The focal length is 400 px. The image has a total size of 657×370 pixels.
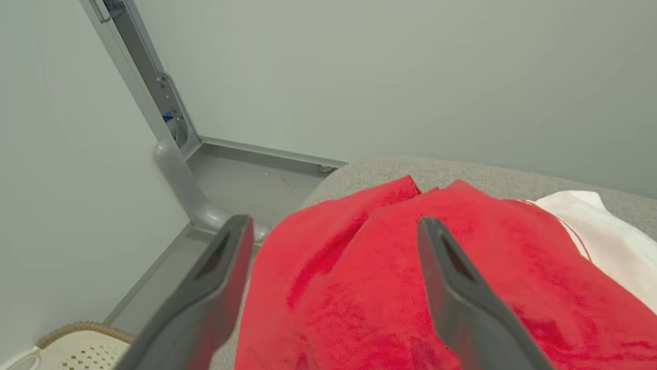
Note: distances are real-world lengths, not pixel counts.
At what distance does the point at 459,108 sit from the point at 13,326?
2.267 feet

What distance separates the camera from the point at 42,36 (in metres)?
0.442

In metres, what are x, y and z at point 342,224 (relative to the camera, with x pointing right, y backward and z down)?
(0.008, -0.202, 0.020)

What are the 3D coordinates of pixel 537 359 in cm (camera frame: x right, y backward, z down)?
(3.5, -6.4, 2.9)

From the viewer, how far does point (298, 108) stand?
74.9 cm

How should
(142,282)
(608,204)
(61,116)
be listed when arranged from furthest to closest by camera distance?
(142,282), (61,116), (608,204)

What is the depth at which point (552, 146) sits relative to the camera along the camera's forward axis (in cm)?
60.1

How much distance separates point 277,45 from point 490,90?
1.140 ft

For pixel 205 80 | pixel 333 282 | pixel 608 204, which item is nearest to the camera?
pixel 333 282

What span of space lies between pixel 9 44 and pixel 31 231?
0.718 feet

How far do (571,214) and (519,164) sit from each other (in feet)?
1.343

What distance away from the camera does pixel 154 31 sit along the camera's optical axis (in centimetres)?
75.8

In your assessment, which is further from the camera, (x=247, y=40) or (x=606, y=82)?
(x=247, y=40)

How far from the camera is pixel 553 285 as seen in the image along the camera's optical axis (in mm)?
184

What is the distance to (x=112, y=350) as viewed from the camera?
1.779 feet

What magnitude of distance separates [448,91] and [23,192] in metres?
0.587

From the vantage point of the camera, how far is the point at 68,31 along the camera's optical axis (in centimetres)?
46.5

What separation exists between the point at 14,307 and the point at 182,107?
1.744 feet

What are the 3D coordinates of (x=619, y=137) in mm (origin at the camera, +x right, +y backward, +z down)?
(406, -550, -67)

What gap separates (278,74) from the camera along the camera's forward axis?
71.3 cm

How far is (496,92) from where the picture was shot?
580mm

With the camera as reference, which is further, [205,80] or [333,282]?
[205,80]
